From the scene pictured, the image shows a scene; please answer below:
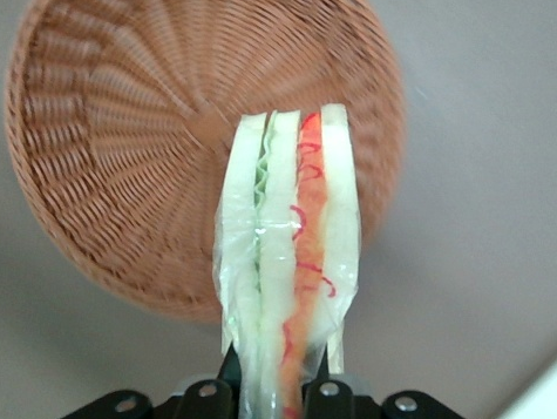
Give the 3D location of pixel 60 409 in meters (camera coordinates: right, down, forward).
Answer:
(-0.213, 0.196, 0.464)

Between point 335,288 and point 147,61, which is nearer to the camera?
point 335,288

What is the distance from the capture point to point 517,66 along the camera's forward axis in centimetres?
34.2

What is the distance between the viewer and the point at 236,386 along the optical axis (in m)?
0.126

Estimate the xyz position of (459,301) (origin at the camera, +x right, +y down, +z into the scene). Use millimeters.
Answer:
(158, 80, 386)

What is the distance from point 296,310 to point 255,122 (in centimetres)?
9.4

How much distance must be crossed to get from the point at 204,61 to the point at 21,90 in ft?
0.442

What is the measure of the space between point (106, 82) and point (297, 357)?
321mm

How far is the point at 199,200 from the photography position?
384 millimetres

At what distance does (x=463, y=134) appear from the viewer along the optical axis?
358 mm

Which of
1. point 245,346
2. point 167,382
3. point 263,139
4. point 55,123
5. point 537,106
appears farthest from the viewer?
point 167,382

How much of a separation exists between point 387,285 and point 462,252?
2.76 inches

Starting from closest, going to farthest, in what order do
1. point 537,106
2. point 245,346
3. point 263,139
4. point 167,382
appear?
point 245,346 < point 263,139 < point 537,106 < point 167,382

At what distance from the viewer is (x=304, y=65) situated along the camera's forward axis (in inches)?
13.70

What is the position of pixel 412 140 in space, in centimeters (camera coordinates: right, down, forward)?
(11.0, -5.7, 36.4)

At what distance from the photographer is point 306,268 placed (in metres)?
0.151

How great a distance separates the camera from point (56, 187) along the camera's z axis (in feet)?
1.227

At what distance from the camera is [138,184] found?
390mm

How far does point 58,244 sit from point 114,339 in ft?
0.396

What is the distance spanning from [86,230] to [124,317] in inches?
3.94

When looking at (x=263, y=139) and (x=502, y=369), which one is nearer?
(x=263, y=139)

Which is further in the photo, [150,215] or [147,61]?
[150,215]

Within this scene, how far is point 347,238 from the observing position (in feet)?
0.519
